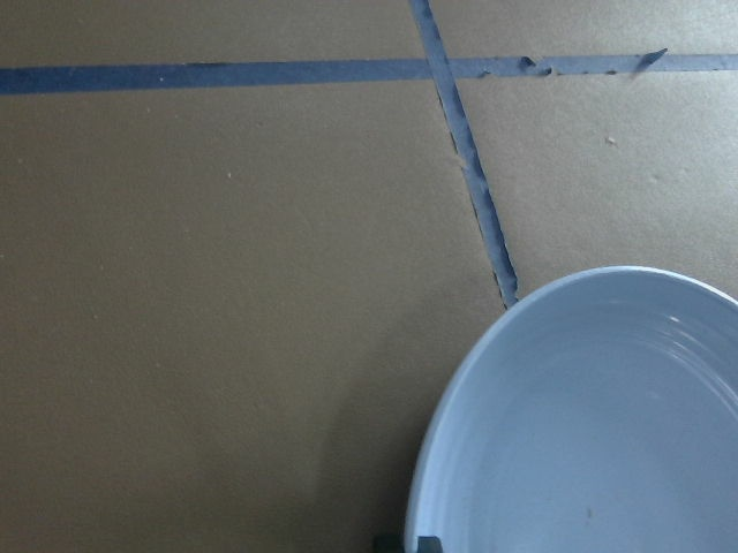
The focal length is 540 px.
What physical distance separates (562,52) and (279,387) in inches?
8.13

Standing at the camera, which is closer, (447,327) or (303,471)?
(303,471)

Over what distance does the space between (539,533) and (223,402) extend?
0.115m

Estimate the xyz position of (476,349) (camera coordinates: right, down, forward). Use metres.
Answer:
(0.035, 0.023, 0.177)

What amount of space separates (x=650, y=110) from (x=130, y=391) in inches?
10.43

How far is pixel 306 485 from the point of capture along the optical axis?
16.7cm

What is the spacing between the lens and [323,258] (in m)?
0.190

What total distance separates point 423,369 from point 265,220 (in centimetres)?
7.6

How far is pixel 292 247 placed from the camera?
18.7cm

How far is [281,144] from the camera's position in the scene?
0.645ft

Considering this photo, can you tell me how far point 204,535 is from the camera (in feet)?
0.509

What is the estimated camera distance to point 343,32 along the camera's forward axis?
21.8 cm

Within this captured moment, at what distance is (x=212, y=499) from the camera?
15.8cm

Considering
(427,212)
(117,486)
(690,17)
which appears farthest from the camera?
(690,17)

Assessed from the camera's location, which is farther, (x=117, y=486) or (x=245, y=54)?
(x=245, y=54)

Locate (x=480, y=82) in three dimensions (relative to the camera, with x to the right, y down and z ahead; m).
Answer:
(0.049, -0.087, 0.236)

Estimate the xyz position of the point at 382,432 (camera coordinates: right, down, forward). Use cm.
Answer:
(0.4, 5.1, 18.0)

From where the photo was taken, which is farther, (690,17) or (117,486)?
(690,17)

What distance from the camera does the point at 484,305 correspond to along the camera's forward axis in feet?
0.676

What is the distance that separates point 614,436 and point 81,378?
0.184 meters

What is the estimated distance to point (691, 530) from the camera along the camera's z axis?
0.662ft

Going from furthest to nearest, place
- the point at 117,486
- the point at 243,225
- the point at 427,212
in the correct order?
the point at 427,212 → the point at 243,225 → the point at 117,486

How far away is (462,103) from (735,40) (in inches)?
7.78
